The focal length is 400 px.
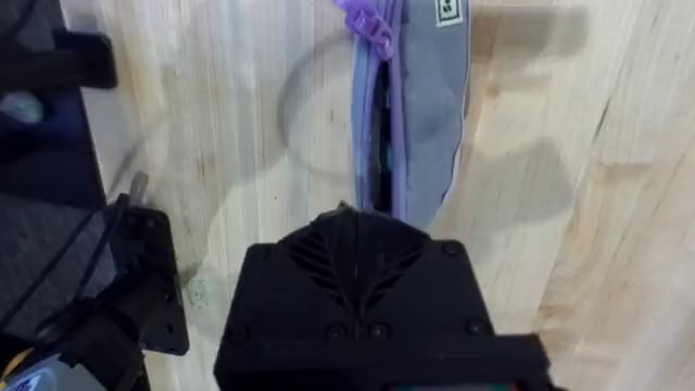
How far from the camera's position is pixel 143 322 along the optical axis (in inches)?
15.88

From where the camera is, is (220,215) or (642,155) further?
(220,215)

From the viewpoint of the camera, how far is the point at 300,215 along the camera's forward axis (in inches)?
15.19

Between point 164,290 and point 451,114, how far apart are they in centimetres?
36.5

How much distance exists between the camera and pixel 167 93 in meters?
0.355

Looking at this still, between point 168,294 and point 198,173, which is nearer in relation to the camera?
point 198,173

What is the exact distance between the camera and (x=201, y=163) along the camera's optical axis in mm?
379

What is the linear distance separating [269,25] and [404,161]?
0.168 metres

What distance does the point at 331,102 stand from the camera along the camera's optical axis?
33.3 cm

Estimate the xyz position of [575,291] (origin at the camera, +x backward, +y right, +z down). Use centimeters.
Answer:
(-36.9, 20.7, 9.5)

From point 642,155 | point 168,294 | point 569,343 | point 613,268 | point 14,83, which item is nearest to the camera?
point 14,83

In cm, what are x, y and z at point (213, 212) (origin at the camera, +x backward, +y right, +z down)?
(-40.2, -14.0, 2.3)

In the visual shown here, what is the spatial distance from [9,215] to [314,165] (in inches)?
62.59

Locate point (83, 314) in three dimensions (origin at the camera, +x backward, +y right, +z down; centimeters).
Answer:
(-35.6, -24.2, 11.2)

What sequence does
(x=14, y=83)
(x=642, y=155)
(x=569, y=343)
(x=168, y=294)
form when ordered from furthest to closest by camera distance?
(x=168, y=294), (x=569, y=343), (x=642, y=155), (x=14, y=83)

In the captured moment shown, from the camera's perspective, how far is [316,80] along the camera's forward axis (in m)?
0.328

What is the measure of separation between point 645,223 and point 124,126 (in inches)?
18.56

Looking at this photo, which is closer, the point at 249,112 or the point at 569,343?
the point at 249,112

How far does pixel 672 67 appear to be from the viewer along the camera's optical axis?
28.1 cm

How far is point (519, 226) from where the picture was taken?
1.154ft

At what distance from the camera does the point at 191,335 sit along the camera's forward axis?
1.592ft

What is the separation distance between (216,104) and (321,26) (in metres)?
0.117

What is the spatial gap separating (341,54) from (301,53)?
3.3cm
